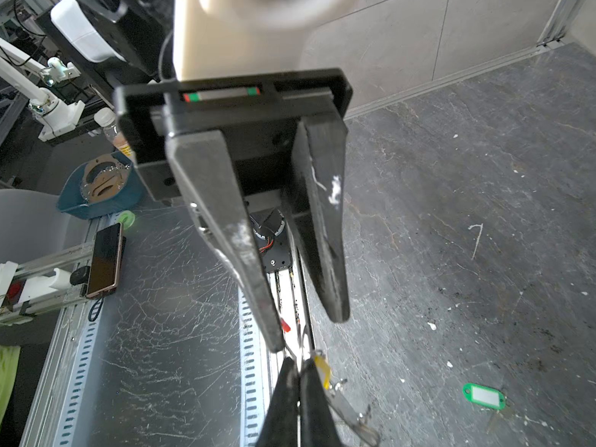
Tell me the distance from the viewpoint to the spot at pixel 92,199. Measure in metres. 0.730
What's the depth to the spot at pixel 288,264, in metres? 0.506
does the spot at pixel 389,374 sit further than 0.5 meters away from the lens
(Y/N) N
Say how far the spot at pixel 508,301 is from the spot at pixel 187,336. Measure in metres. 0.555
